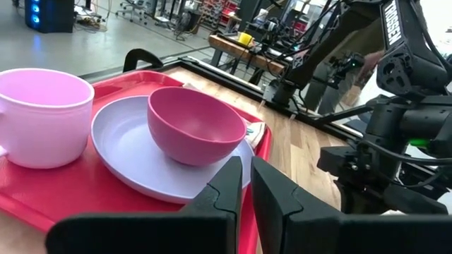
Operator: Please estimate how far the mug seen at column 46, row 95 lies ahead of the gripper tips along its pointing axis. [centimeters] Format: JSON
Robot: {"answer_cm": 17.9}
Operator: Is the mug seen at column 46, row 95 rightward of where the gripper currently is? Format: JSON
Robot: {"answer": false}
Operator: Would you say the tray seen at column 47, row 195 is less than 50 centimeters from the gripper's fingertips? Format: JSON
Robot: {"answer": true}
